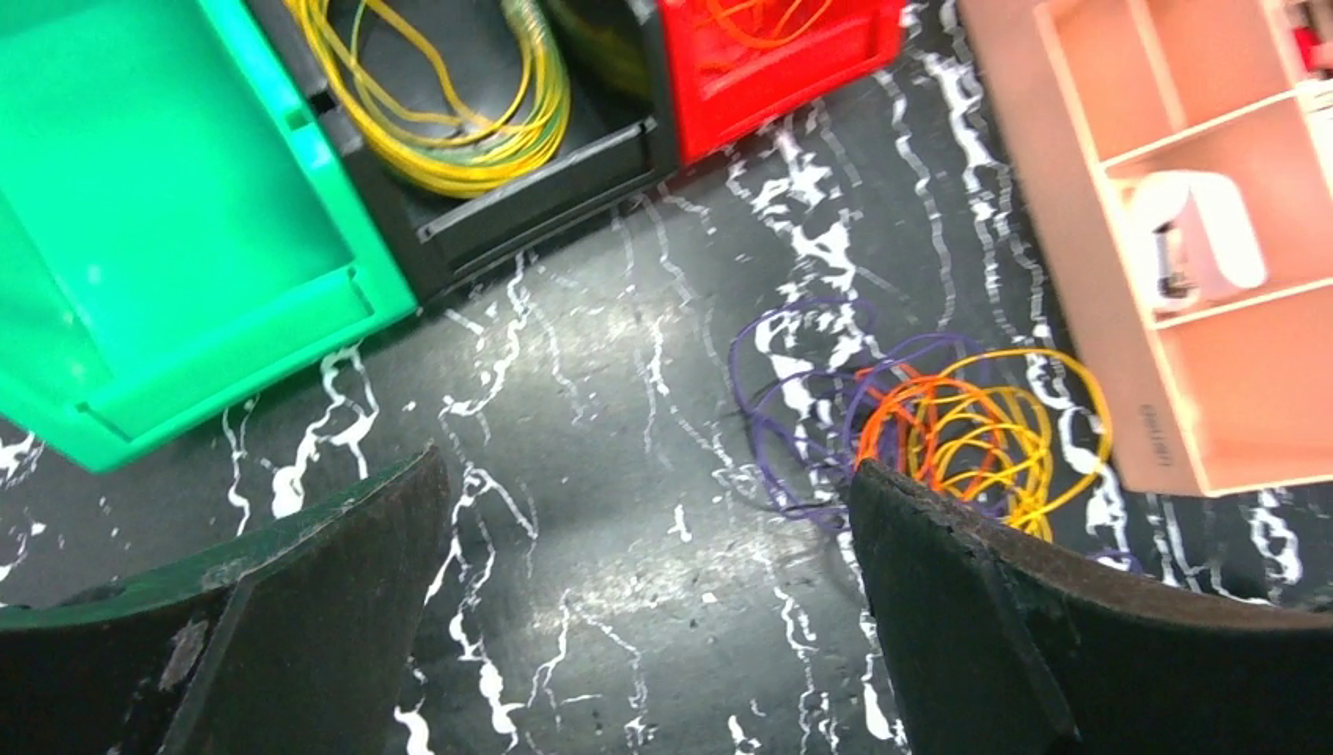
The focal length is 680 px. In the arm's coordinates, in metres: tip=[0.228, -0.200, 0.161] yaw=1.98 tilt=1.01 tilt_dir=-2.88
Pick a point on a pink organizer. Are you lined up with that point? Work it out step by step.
Pink organizer: pixel (1071, 184)
Going straight down, the gripper lands at: (570, 464)
Error right in the picture ≈ 0.238 m
Error up in the picture ≈ 0.134 m
Picture right, in the arm's axes = (cos(yaw), sin(yaw)) = (cos(1.98), sin(1.98)) = (-0.398, 0.917)
Picture up, in the arm's axes = (-sin(yaw), cos(yaw)) = (-0.917, -0.398)
Move = error right * picture right + error up * picture up = 0.238 * (-0.398, 0.917) + 0.134 * (-0.917, -0.398) = (-0.218, 0.165) m
New position = tip + move = (0.228, -0.200) + (-0.218, 0.165) = (0.010, -0.035) m
Distance to move = sqrt((-0.218)^2 + 0.165^2) = 0.273 m
Lined up (within 0.02 m)? 0.273 >= 0.02, so no
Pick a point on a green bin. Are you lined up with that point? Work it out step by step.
Green bin: pixel (142, 205)
Going straight down, the gripper lands at: (570, 464)
Error right in the picture ≈ -0.169 m
Error up in the picture ≈ 0.101 m
Picture right, in the arm's axes = (cos(yaw), sin(yaw)) = (cos(1.98), sin(1.98)) = (-0.398, 0.917)
Picture up, in the arm's axes = (-sin(yaw), cos(yaw)) = (-0.917, -0.398)
Move = error right * picture right + error up * picture up = -0.169 * (-0.398, 0.917) + 0.101 * (-0.917, -0.398) = (-0.025, -0.195) m
New position = tip + move = (0.228, -0.200) + (-0.025, -0.195) = (0.203, -0.395) m
Distance to move = sqrt((-0.025)^2 + (-0.195)^2) = 0.197 m
Lined up (within 0.02 m)? 0.197 >= 0.02, so no
